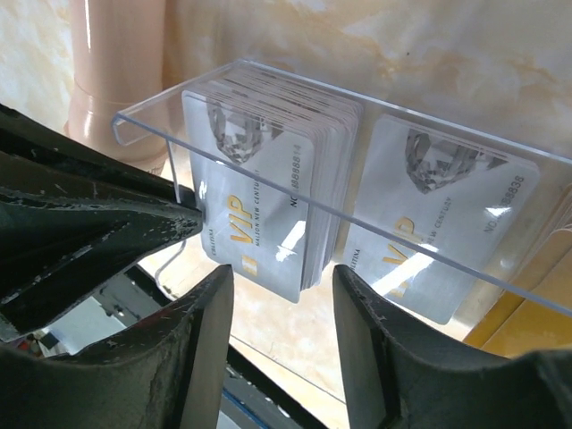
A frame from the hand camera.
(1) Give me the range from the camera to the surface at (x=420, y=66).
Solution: approximately 12.3 cm
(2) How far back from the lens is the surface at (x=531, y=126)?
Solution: approximately 11.5 cm
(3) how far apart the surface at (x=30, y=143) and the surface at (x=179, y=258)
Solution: approximately 18.1 cm
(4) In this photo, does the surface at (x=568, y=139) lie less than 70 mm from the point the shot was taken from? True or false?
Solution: false
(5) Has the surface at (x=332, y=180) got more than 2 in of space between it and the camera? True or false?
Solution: true
